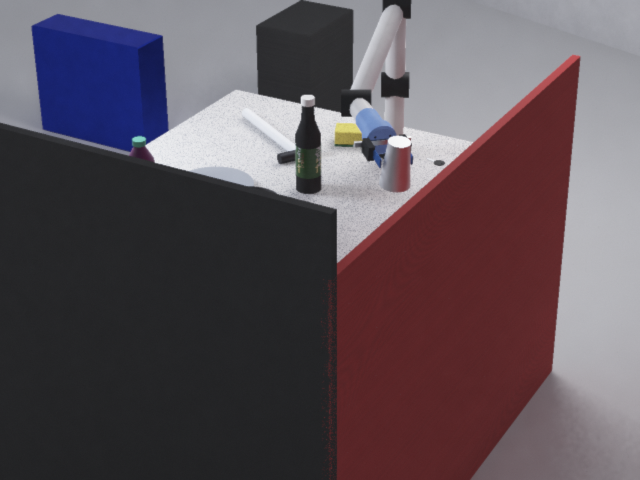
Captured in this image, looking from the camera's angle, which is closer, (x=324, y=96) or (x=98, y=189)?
(x=98, y=189)

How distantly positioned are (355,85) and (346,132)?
13.30 inches

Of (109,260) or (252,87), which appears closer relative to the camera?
(109,260)

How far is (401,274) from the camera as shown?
258.3 centimetres

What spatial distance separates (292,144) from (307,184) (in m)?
0.23

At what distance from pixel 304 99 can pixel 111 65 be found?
1775 millimetres

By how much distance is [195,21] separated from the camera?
604.9cm

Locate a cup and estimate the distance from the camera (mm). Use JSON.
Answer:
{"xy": [397, 165], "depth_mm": 2848}

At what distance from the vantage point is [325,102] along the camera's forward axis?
480.6 cm

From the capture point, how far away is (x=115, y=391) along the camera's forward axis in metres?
2.72

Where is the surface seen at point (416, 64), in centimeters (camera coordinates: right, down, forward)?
(39.1, -71.2, 558.5)

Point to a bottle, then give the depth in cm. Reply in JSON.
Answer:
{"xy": [308, 149], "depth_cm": 315.4}

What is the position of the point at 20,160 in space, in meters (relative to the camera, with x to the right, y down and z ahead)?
(-0.561, -0.149, 2.578)

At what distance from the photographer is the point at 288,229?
2319 mm

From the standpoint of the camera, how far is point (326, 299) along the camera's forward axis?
2343 millimetres

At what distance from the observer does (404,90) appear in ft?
10.77

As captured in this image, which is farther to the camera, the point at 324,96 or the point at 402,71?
the point at 324,96

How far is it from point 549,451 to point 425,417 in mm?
590

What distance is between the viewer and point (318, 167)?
125.51 inches
